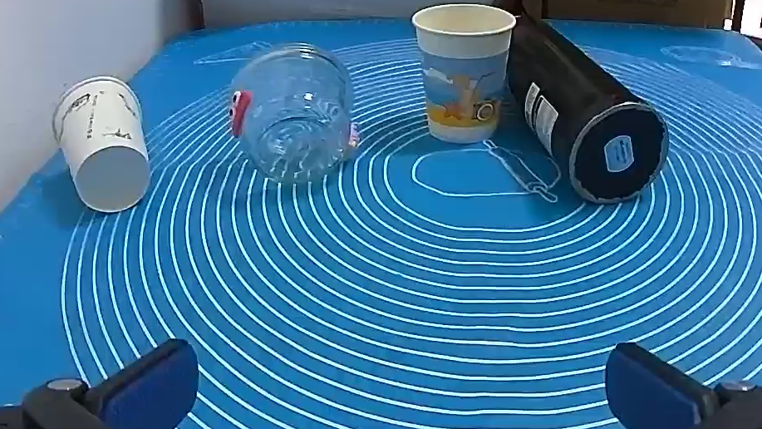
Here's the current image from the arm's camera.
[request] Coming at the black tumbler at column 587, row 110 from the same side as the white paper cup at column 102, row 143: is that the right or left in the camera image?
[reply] left
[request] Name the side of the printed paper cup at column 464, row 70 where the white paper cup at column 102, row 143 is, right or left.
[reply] left
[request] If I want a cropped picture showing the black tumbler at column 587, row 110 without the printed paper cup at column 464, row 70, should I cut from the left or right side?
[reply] left
